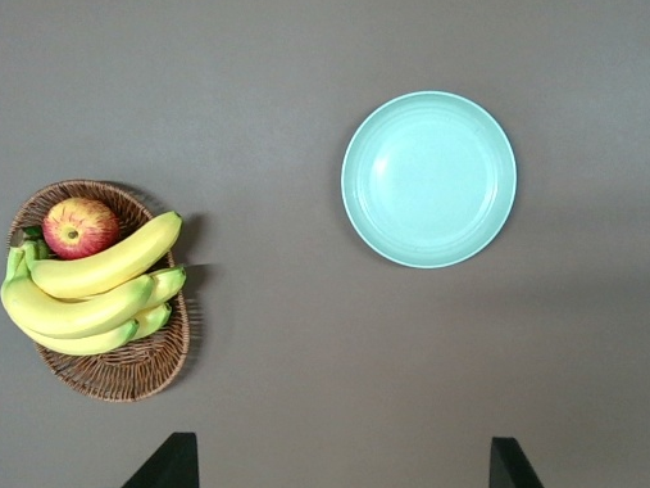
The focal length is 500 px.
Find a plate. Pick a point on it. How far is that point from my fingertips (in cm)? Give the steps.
Where the fingertips would meet: at (344, 465), depth ≈ 16.4 cm
Plate: at (430, 168), depth ≈ 58.1 cm
Forward = object depth − fingertip depth = 58.1 − 16.4 = 41.7 cm
Right of the fingertips ≈ 7.4 cm
Down from the fingertips ≈ -18.9 cm
Distance = √(forward² + right² + down²) = √(41.7² + 7.4² + (-18.9)²) = 46.4 cm
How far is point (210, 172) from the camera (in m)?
0.594
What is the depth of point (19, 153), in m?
0.595
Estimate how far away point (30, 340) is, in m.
0.647
